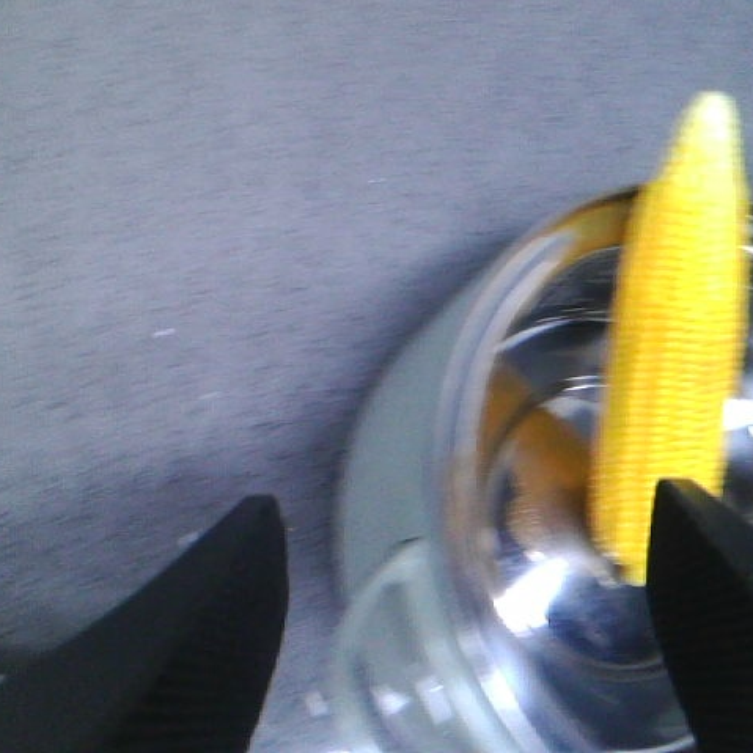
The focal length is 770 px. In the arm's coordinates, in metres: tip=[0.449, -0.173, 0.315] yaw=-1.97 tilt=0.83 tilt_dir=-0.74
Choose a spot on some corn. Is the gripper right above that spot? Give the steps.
Corn: at (678, 332)
Where the gripper would land: (253, 614)
Offset right in the image ≈ 0.117 m
Offset up in the image ≈ 0.090 m
Image right, in the arm's axes = (cos(yaw), sin(yaw)) = (cos(-1.97), sin(-1.97)) = (-0.389, -0.921)
Image up, in the arm's axes = (-sin(yaw), cos(yaw)) = (0.921, -0.389)
Move = offset right × image right + offset up × image up = 0.117 × (-0.389, -0.921) + 0.090 × (0.921, -0.389) = (0.037, -0.143) m
New position = tip + move = (0.449, -0.173) + (0.037, -0.143) = (0.486, -0.316) m
Distance to move = √(0.037² + (-0.143)²) = 0.148 m
Lined up (within 0.02 m)? 0.148 ≥ 0.02, so no
